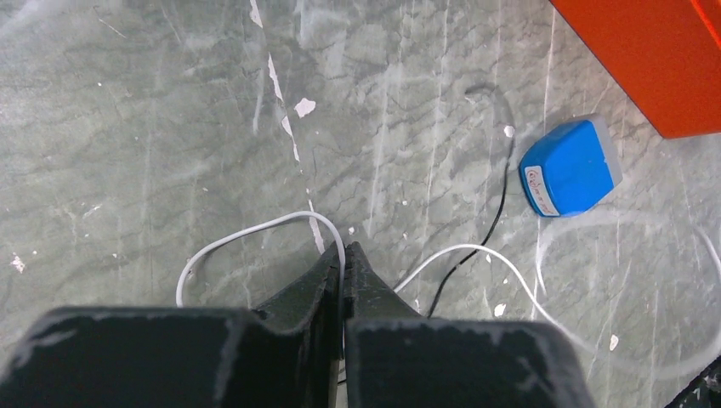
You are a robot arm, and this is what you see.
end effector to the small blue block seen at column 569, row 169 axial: 5.2 cm.
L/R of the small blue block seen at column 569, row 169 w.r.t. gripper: Right.
